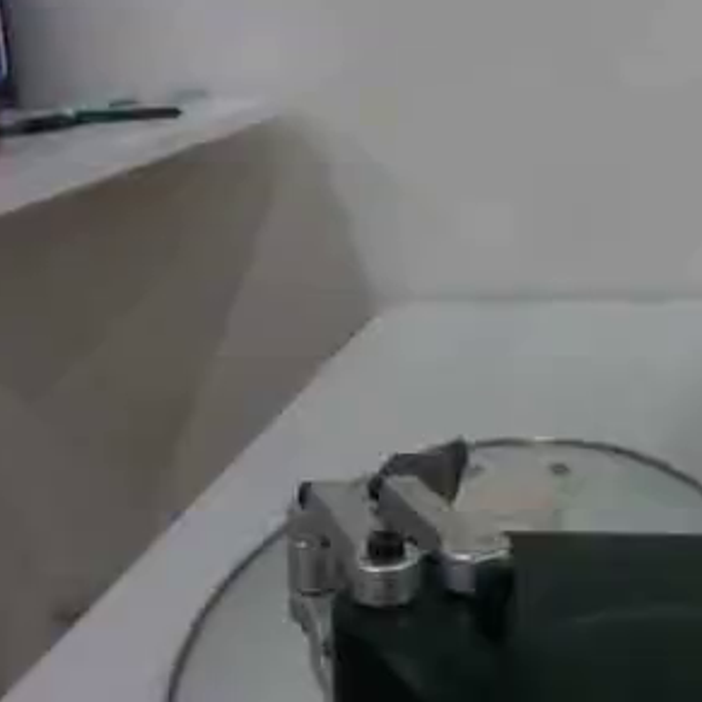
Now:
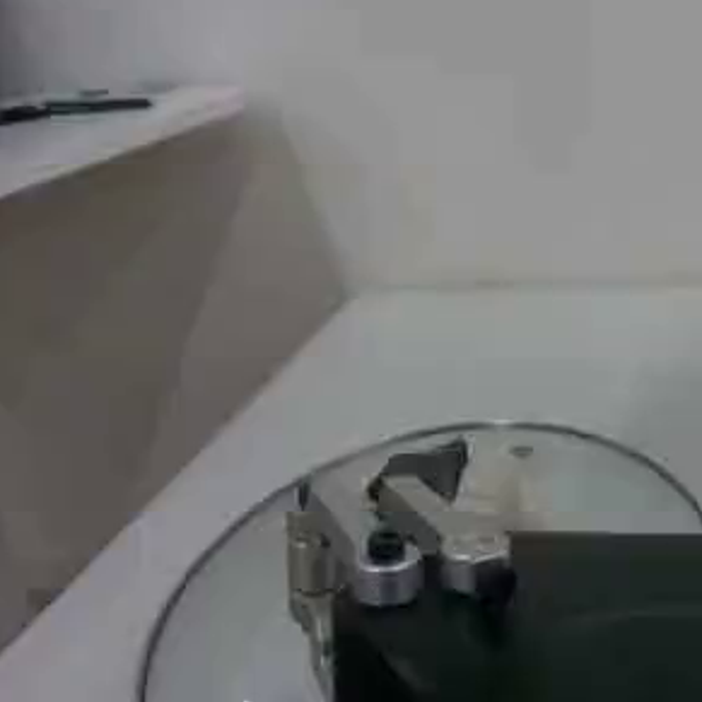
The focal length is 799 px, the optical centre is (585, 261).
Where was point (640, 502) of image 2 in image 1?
[681, 521]
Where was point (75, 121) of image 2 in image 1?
[101, 131]
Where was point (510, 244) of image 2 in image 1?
[540, 256]
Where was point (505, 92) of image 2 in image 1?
[537, 101]
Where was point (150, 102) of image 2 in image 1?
[179, 112]
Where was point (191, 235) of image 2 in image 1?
[219, 246]
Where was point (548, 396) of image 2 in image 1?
[583, 411]
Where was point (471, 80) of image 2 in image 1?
[502, 89]
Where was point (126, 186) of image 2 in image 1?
[155, 197]
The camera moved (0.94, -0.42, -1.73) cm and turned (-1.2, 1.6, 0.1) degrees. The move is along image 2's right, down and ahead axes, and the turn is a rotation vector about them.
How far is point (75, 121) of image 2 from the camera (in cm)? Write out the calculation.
Same point in image 1: (101, 131)
Lens distortion: small
With the camera's turn undone = (101, 131) rotated by (1.2, -1.6, -0.1) degrees = (68, 112)
Disparity in y = 112 - 121 = -9 px, too small to triangulate
Depth ≈ 60.2 cm
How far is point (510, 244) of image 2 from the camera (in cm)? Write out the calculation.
Same point in image 1: (540, 256)
Lens distortion: small
With the camera's turn undone = (540, 256) rotated by (1.2, -1.6, -0.1) degrees = (518, 239)
Disparity in x = 518 - 510 = 8 px, too small to triangulate
Depth ≈ 77.0 cm
